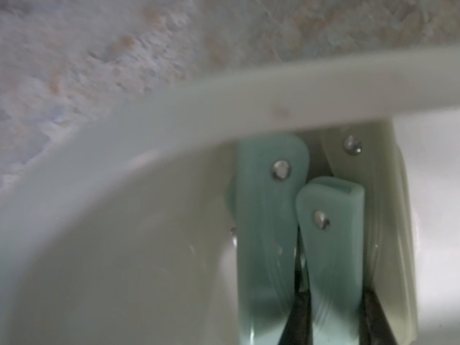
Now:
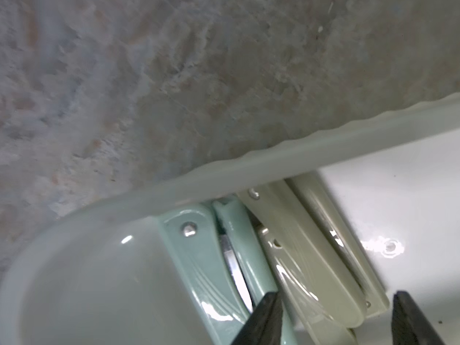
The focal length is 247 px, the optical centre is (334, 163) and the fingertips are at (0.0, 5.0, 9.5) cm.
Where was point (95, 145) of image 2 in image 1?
[125, 45]
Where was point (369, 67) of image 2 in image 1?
out of view
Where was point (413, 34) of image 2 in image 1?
out of view
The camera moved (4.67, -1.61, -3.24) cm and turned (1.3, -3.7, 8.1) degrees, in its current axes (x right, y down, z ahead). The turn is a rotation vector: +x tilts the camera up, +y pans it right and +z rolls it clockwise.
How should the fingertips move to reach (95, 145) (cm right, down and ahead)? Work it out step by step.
In image 1: (125, 45)
Lens distortion: small
Without the rotation = (125, 45) rotated by (-1.3, 3.7, -8.1) degrees = (140, 85)
Shift in y = 85 - 145 = -60 px
Pixels from centre = 85 - 163 = -78 px
Depth = (focal length * move down - pixels from centre * move ahead) / shift = (247 * (-1.61) - (-78) * (-3.24)) / (-60) = (-397.67 - 252.72) / (-60) = -650.39 / (-60) = 10.8 cm
Right of the camera = (x - centre x) * depth / focal length = (95 - 334) * 10.8 / 247 = -10.5 cm
Down from the camera = (y - centre y) * depth / focal length = (145 - 163) * 10.8 / 247 = -0.8 cm
Offset = (right, down, depth) - fingertips = (-10.5, -0.8, 10.8) - (0.0, 5.0, 9.5) = (-10.5, -5.8, 1.3) cm
Between the fingers? no
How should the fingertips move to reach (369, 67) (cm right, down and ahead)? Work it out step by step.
In image 1: out of view, so can't triangulate
Estimated depth: about 11.5 cm
Right of the camera: about 1.6 cm
Down from the camera: about -4.2 cm
Offset = (right, down, depth) - fingertips = (1.6, -4.2, 11.5) - (0.0, 5.0, 9.5) = (1.6, -9.2, 2.0) cm
Between the fingers? no
